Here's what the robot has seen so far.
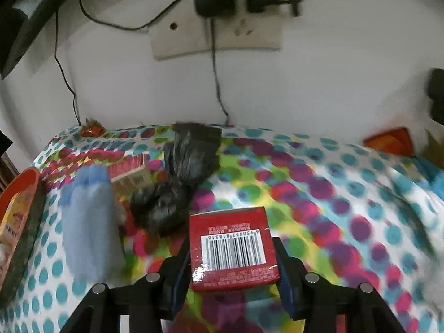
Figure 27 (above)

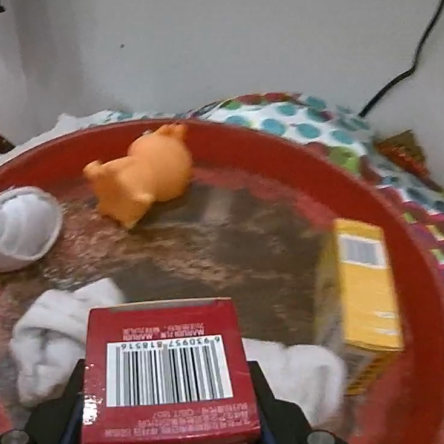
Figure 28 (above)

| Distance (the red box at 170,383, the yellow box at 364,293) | 5.2 inches |
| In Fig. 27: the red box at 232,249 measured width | 1.7 inches |
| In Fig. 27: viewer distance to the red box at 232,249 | 3.6 inches |
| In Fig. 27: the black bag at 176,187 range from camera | 6.3 inches |
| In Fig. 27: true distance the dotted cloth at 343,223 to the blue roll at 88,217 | 8.5 inches |
